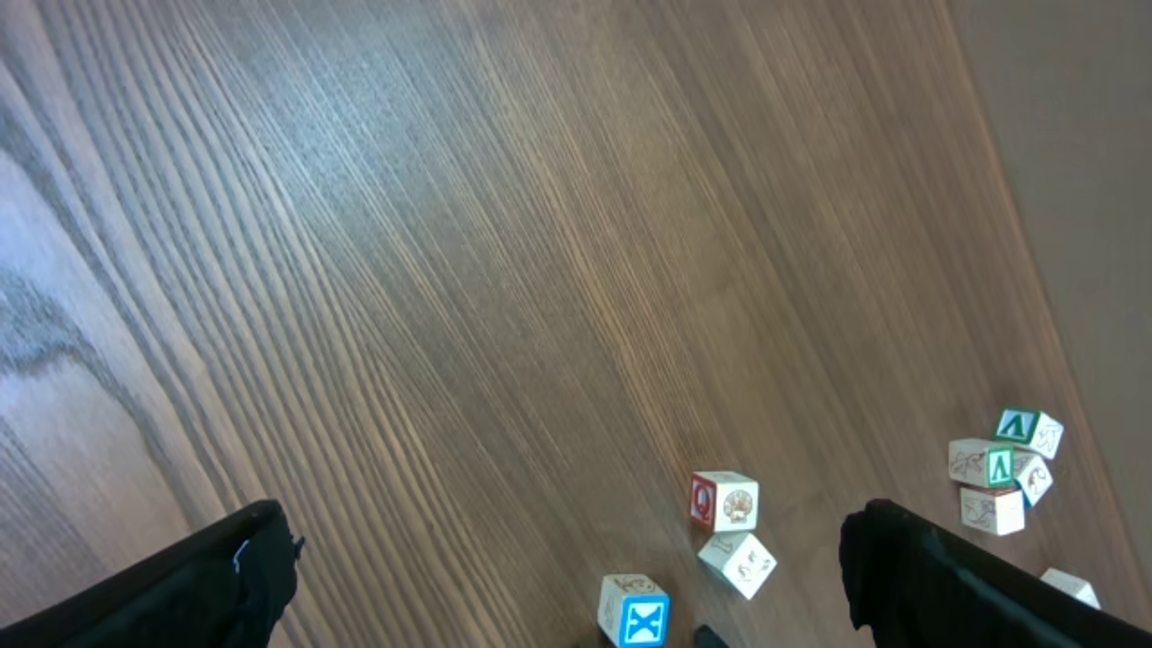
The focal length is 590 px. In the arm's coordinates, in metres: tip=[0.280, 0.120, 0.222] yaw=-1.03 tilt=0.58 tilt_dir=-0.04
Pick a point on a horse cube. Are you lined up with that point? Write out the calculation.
Horse cube: pixel (733, 551)
Where the gripper would land: (424, 394)
Gap right in the image ≈ 0.183 m
Gap up in the image ≈ -0.098 m
Image right, in the arm's axes = (cos(yaw), sin(yaw)) = (cos(-1.03), sin(-1.03)) = (0.515, -0.857)
Image up, in the arm's axes = (-sin(yaw), cos(yaw)) = (0.857, 0.515)
Move = gap right × image right + gap up × image up = 0.183 × (0.515, -0.857) + (-0.098) × (0.857, 0.515) = (0.010, -0.207) m
New position = tip + move = (0.280, 0.120) + (0.010, -0.207) = (0.290, -0.087) m
Length of the move = √(0.010² + (-0.207)²) = 0.207 m
Lined up (within 0.02 m)? 0.207 ≥ 0.02, so no
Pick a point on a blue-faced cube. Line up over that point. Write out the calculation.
Blue-faced cube: pixel (634, 612)
Where the gripper would land: (424, 394)
Gap right in the image ≈ 0.114 m
Gap up in the image ≈ -0.123 m
Image right, in the arm's axes = (cos(yaw), sin(yaw)) = (cos(-1.03), sin(-1.03)) = (0.515, -0.857)
Image up, in the arm's axes = (-sin(yaw), cos(yaw)) = (0.857, 0.515)
Move = gap right × image right + gap up × image up = 0.114 × (0.515, -0.857) + (-0.123) × (0.857, 0.515) = (-0.047, -0.161) m
New position = tip + move = (0.280, 0.120) + (-0.047, -0.161) = (0.233, -0.041) m
Length of the move = √((-0.047)² + (-0.161)²) = 0.168 m
Lined up already (within 0.02 m)? 0.168 ≥ 0.02, so no
